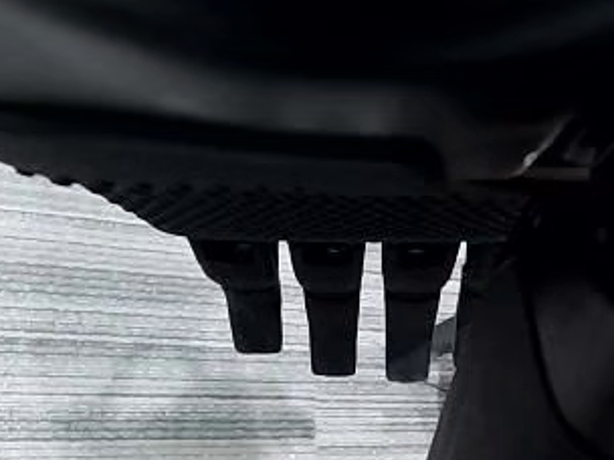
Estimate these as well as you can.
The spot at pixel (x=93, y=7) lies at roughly 5.1 centimetres from the camera.
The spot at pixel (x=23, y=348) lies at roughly 54.9 centimetres from the camera.
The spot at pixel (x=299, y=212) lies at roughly 8.4 centimetres from the camera.
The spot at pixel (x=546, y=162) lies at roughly 5.8 centimetres from the camera.
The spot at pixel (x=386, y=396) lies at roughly 57.8 centimetres from the camera.
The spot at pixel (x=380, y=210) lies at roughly 7.9 centimetres from the camera.
